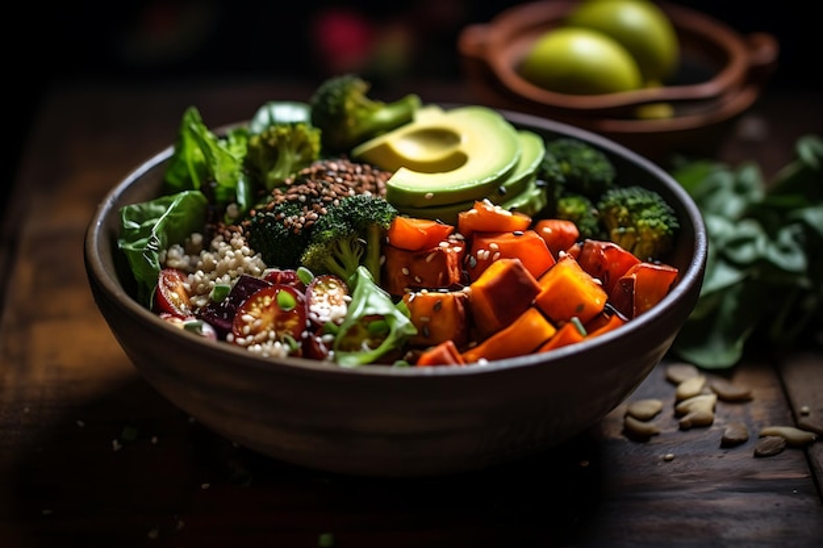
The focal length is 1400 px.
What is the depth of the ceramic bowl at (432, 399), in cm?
41.7
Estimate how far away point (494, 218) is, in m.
0.466
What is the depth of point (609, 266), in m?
0.473
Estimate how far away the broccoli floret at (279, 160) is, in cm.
50.7
